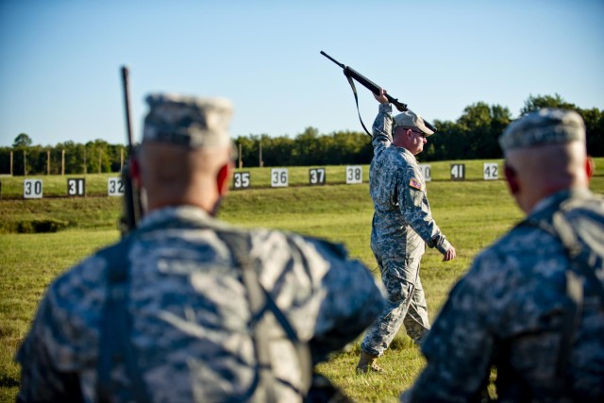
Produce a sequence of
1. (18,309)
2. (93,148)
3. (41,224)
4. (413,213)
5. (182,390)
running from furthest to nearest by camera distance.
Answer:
1. (93,148)
2. (41,224)
3. (18,309)
4. (413,213)
5. (182,390)

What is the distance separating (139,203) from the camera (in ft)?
10.6

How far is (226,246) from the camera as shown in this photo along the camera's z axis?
7.90ft

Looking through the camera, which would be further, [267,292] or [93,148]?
[93,148]

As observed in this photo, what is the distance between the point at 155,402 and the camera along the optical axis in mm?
2227

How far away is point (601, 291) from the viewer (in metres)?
2.41

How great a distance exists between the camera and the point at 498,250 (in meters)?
2.53

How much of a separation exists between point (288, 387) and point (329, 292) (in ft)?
1.26

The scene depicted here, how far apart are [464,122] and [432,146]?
19.3ft

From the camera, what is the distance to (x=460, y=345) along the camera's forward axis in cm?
251

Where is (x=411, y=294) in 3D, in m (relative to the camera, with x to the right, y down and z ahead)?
(1.06, 0.90, 6.70)

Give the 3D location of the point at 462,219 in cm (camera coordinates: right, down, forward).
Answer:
(614, 68, 2642)

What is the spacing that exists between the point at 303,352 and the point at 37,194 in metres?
41.6

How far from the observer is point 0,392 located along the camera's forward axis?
19.3ft

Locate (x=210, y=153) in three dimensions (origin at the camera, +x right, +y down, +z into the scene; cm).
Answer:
(-32, -17, 242)

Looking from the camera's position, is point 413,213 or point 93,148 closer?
point 413,213

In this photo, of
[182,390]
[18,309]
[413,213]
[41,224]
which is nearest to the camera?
[182,390]

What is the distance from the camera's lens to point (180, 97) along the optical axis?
2.44m

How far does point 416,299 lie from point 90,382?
4872mm

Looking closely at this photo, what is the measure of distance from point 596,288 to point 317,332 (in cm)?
100

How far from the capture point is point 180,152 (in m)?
2.38

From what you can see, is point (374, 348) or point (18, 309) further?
point (18, 309)

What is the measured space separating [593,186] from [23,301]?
35.9m
